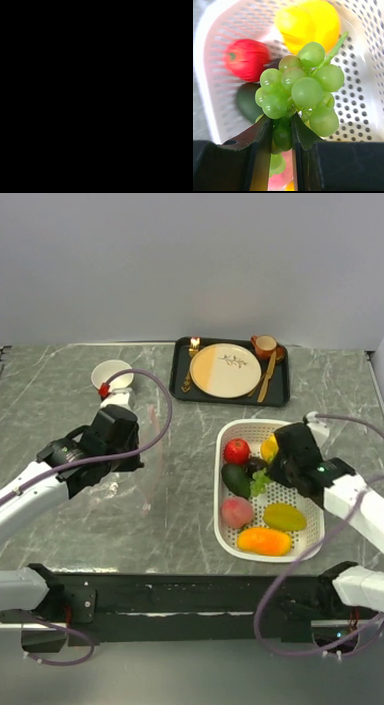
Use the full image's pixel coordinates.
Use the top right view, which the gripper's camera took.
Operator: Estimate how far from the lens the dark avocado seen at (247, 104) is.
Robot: ~22.8 centimetres
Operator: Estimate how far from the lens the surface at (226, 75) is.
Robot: ~24.5 centimetres
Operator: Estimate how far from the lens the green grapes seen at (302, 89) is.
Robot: ~10.2 centimetres
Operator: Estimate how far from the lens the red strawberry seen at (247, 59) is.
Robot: ~21.0 centimetres
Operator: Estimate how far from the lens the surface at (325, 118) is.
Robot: ~11.8 centimetres
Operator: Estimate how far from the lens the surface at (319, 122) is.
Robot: ~11.9 centimetres
